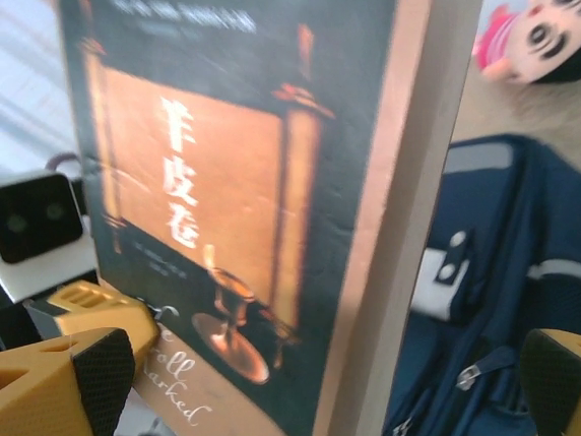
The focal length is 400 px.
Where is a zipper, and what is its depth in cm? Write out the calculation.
Position in the image: (500, 358)
Opposite edges: (456, 384), (513, 351)
Size in the image = √((513 − 456)² + (384 − 351)²) = 66 px
Actual size ≈ 5.0 cm
Distance = focal length × actual size ÷ size in the image = 400 × 5.0 ÷ 66 = 30.3 cm
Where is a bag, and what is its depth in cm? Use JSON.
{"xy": [518, 256], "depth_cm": 32.9}
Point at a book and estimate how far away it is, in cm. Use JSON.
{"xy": [265, 108], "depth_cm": 9.8}
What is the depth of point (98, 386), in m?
0.082
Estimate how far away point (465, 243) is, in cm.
37.0
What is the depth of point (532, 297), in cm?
30.8
